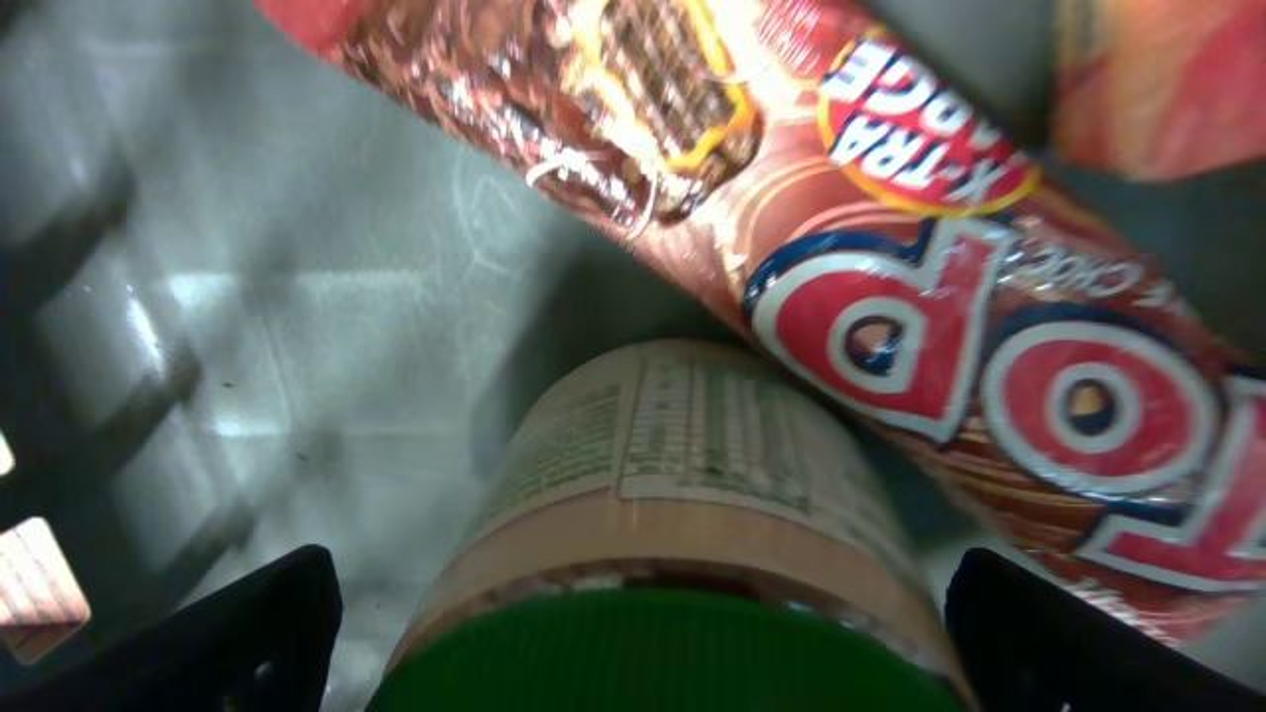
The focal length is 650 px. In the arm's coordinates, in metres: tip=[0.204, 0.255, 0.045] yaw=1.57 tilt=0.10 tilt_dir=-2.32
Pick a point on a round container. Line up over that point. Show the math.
Round container: at (683, 572)
Going straight down, the gripper lands at: (645, 467)
Gap right in the image ≈ 0.007 m
Gap up in the image ≈ 0.028 m, ignoring height (the point only appears below the landing spot because of the viewpoint)
Image right, in the arm's axes = (cos(yaw), sin(yaw)) = (cos(1.57), sin(1.57)) = (0.001, 1.000)
Image up, in the arm's axes = (-sin(yaw), cos(yaw)) = (-1.000, 0.001)
Move = gap right × image right + gap up × image up = 0.007 × (0.001, 1.000) + 0.028 × (-1.000, 0.001) = (-0.028, 0.007) m
Goal = tip + move = (0.204, 0.255) + (-0.028, 0.007) = (0.176, 0.262) m
Length of the move = √((-0.028)² + 0.007²) = 0.029 m
Already lined up (within 0.02 m)? 0.029 ≥ 0.02, so no
